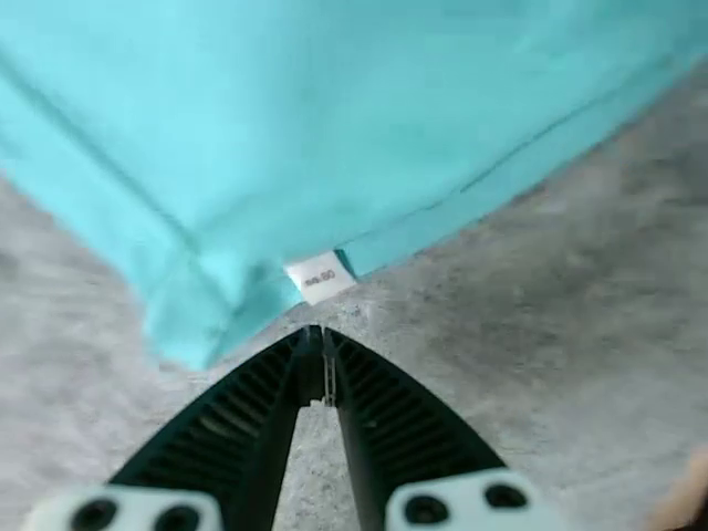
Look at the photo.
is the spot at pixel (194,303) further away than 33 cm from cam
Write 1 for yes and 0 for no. 0
